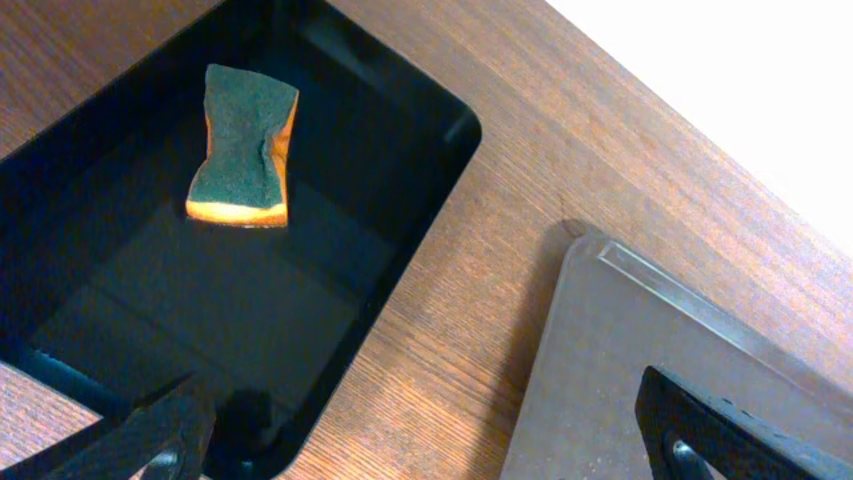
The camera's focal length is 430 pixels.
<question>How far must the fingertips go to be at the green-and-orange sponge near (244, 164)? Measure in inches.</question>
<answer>8.1</answer>
